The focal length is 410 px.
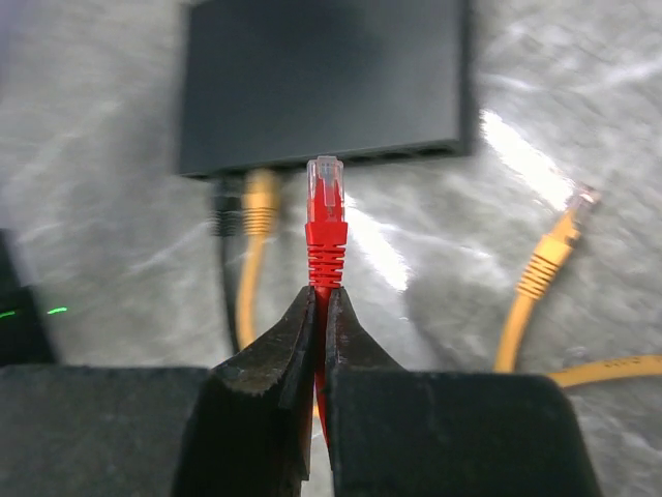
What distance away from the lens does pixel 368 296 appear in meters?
0.191

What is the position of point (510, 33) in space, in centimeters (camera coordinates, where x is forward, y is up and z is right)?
(16.3, 8.6, 6.9)

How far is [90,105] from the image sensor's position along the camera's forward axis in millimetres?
327

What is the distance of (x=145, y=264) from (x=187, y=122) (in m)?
0.110

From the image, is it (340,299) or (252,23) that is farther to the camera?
(252,23)

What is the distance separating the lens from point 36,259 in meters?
0.364

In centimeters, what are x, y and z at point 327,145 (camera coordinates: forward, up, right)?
(17.7, 4.4, -0.5)

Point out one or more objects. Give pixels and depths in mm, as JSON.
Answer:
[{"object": "black plug", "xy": [224, 212], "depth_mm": 222}, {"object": "free yellow plug", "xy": [564, 233], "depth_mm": 139}]

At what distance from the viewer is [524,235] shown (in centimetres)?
15.8

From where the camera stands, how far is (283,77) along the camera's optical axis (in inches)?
7.51

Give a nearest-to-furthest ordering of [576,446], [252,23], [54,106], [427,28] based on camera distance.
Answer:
[576,446], [427,28], [252,23], [54,106]

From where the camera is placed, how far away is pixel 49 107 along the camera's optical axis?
0.363 metres

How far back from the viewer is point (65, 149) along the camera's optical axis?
0.344 m

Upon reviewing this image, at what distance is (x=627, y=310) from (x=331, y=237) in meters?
0.106

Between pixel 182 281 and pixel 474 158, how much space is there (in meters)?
0.189

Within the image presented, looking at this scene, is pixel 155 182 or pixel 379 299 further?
pixel 155 182

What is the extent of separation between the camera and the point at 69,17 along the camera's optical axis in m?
0.350

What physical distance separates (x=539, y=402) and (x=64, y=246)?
393mm
